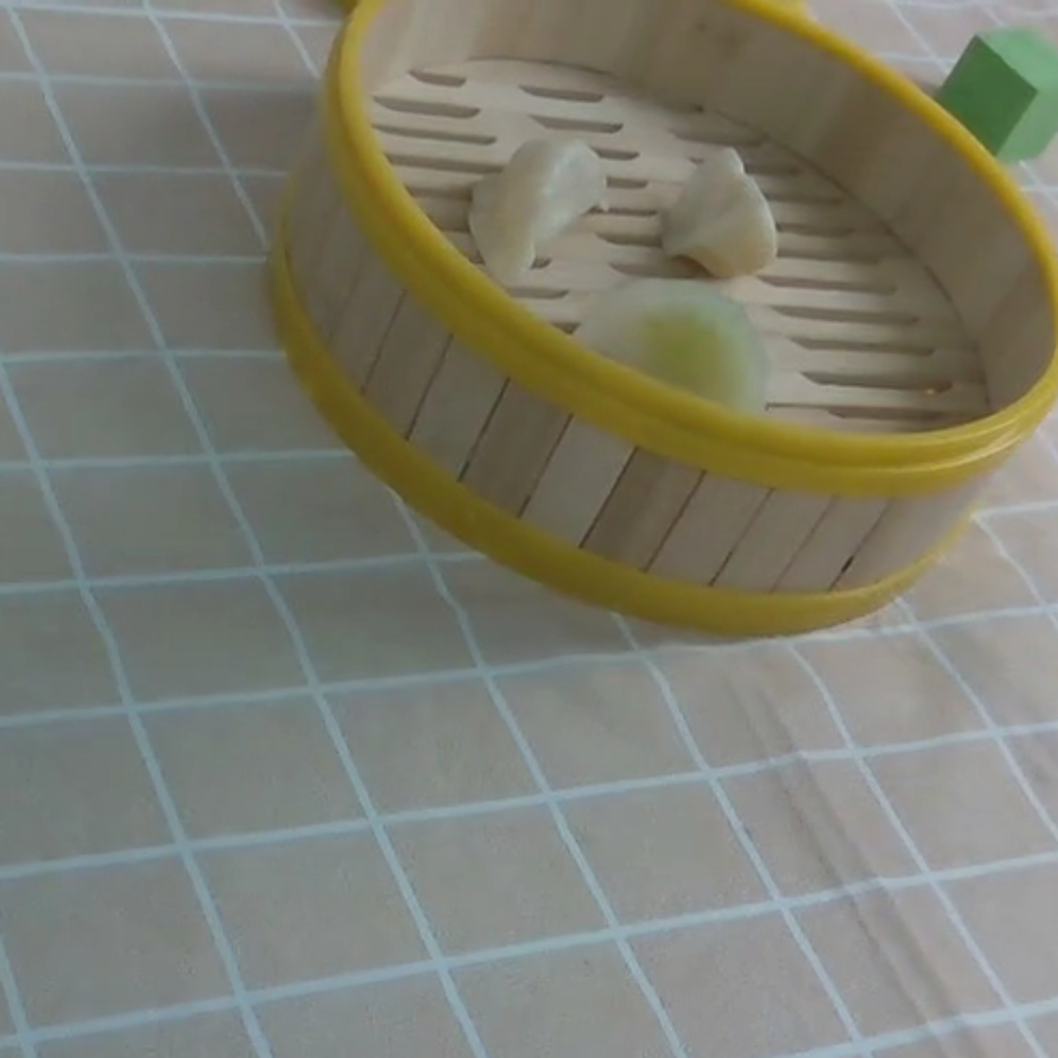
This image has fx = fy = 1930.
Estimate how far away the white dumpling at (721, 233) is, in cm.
57.9
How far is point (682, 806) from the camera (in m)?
0.500
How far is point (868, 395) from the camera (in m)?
0.554
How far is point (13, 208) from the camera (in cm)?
56.9
